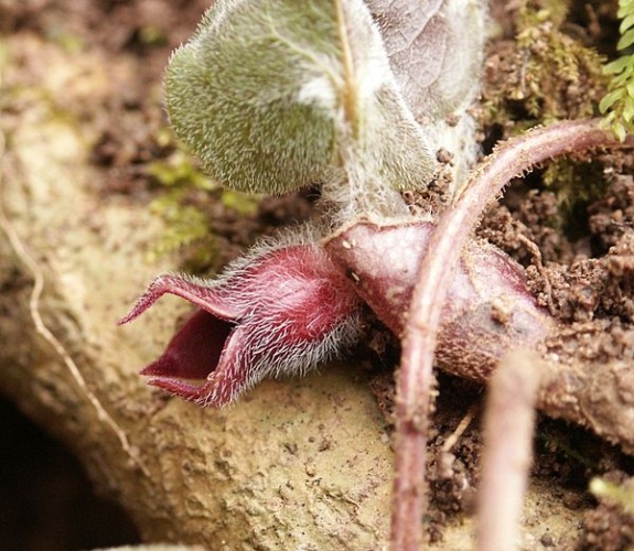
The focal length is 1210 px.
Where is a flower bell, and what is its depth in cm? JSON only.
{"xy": [254, 322], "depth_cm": 7.4}
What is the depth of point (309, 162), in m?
0.072
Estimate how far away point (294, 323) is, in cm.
7.5
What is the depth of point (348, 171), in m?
0.072
